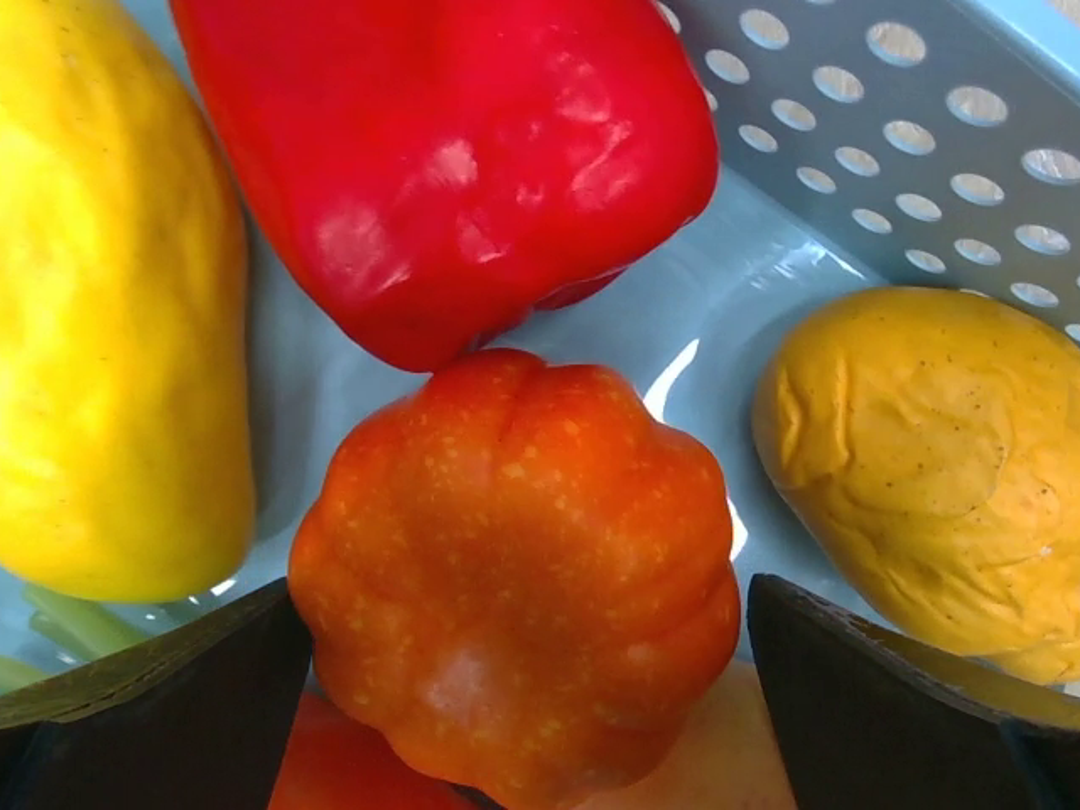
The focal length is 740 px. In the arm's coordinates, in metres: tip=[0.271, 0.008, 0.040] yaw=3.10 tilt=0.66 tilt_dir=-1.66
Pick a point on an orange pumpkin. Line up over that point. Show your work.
Orange pumpkin: at (522, 566)
Going straight down, the gripper lands at: (529, 594)
Offset right in the picture ≈ -0.002 m
Offset up in the picture ≈ 0.017 m
Picture right, in the arm's axes = (cos(yaw), sin(yaw)) = (cos(3.10), sin(3.10)) = (-0.999, 0.042)
Picture up, in the arm's axes = (-sin(yaw), cos(yaw)) = (-0.042, -0.999)
Move = offset right * picture right + offset up * picture up = -0.002 * (-0.999, 0.042) + 0.017 * (-0.042, -0.999) = (0.001, -0.017) m
Goal = tip + move = (0.271, 0.008) + (0.001, -0.017) = (0.272, -0.009) m
Distance to move = sqrt(0.001^2 + (-0.017)^2) = 0.017 m
Already lined up (within 0.02 m)? 0.017 < 0.02, so yes
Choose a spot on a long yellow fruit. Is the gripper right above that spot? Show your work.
Long yellow fruit: at (32, 287)
Going straight down, the gripper lands at: (529, 594)
Offset right in the picture ≈ -0.075 m
Offset up in the picture ≈ 0.057 m
Picture right, in the arm's axes = (cos(yaw), sin(yaw)) = (cos(3.10), sin(3.10)) = (-0.999, 0.042)
Picture up, in the arm's axes = (-sin(yaw), cos(yaw)) = (-0.042, -0.999)
Move = offset right * picture right + offset up * picture up = -0.075 * (-0.999, 0.042) + 0.057 * (-0.042, -0.999) = (0.073, -0.060) m
Goal = tip + move = (0.271, 0.008) + (0.073, -0.060) = (0.344, -0.052) m
Distance to move = sqrt(0.073^2 + (-0.060)^2) = 0.094 m
Lined up (within 0.02 m)? 0.094 >= 0.02, so no
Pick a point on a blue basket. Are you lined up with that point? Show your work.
Blue basket: at (994, 152)
Going straight down, the gripper lands at: (529, 594)
Offset right in the picture ≈ 0.070 m
Offset up in the picture ≈ 0.078 m
Picture right, in the arm's axes = (cos(yaw), sin(yaw)) = (cos(3.10), sin(3.10)) = (-0.999, 0.042)
Picture up, in the arm's axes = (-sin(yaw), cos(yaw)) = (-0.042, -0.999)
Move = offset right * picture right + offset up * picture up = 0.070 * (-0.999, 0.042) + 0.078 * (-0.042, -0.999) = (-0.073, -0.075) m
Goal = tip + move = (0.271, 0.008) + (-0.073, -0.075) = (0.198, -0.067) m
Distance to move = sqrt((-0.073)^2 + (-0.075)^2) = 0.105 m
Lined up (within 0.02 m)? 0.105 >= 0.02, so no
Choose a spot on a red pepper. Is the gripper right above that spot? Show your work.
Red pepper: at (446, 152)
Going straight down, the gripper lands at: (529, 594)
Offset right in the picture ≈ -0.012 m
Offset up in the picture ≈ 0.075 m
Picture right, in the arm's axes = (cos(yaw), sin(yaw)) = (cos(3.10), sin(3.10)) = (-0.999, 0.042)
Picture up, in the arm's axes = (-sin(yaw), cos(yaw)) = (-0.042, -0.999)
Move = offset right * picture right + offset up * picture up = -0.012 * (-0.999, 0.042) + 0.075 * (-0.042, -0.999) = (0.009, -0.075) m
Goal = tip + move = (0.271, 0.008) + (0.009, -0.075) = (0.280, -0.067) m
Distance to move = sqrt(0.009^2 + (-0.075)^2) = 0.076 m
Lined up (within 0.02 m)? 0.076 >= 0.02, so no
